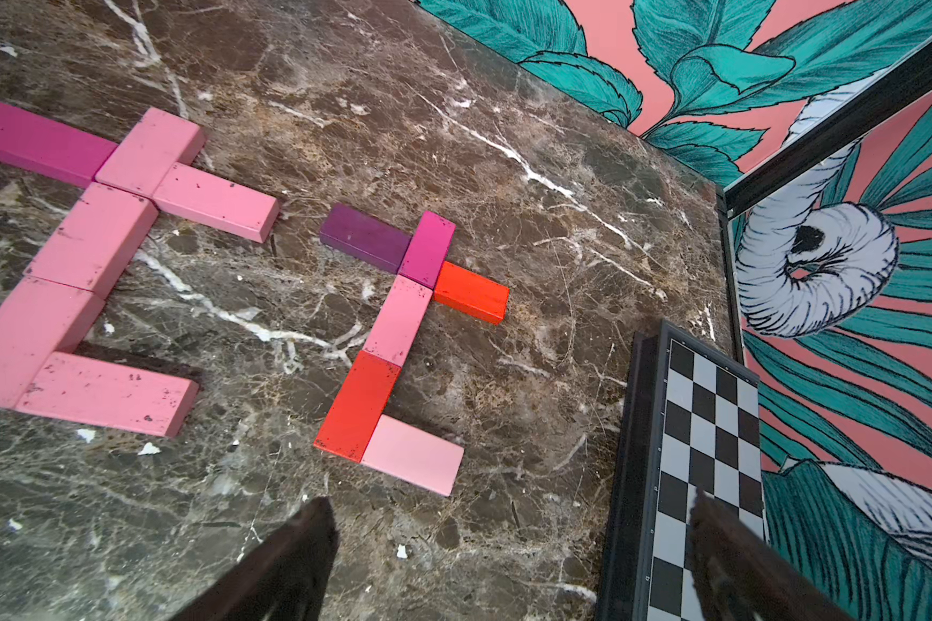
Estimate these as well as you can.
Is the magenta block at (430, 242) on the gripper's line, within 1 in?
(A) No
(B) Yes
(A) No
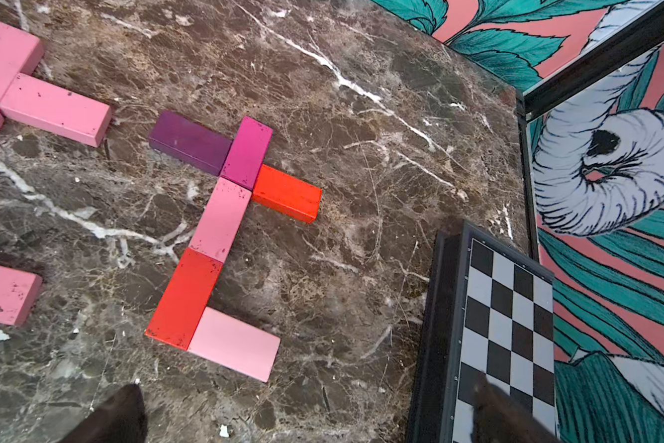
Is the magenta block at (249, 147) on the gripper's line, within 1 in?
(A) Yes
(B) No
(B) No
